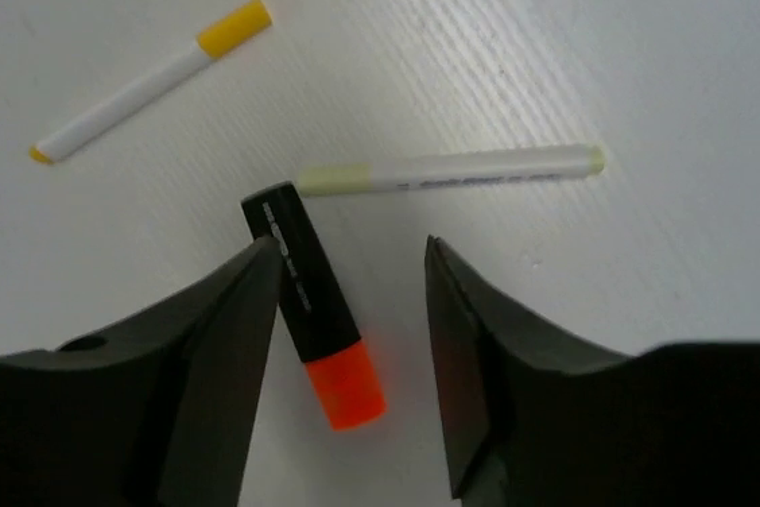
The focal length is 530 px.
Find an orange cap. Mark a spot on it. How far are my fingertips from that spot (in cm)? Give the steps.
Where the fingertips would meet: pixel (351, 250), depth ≈ 14.9 cm
Orange cap: pixel (344, 379), depth ≈ 21.5 cm
Forward = object depth − fingertip depth = 21.5 − 14.9 = 6.6 cm
Right of the fingertips ≈ -0.6 cm
Down from the fingertips ≈ 6.0 cm
Total distance = √(forward² + right² + down²) = √(6.6² + (-0.6)² + 6.0²) = 8.9 cm
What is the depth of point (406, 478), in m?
0.233
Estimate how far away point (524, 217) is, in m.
0.216
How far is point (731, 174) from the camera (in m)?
0.206
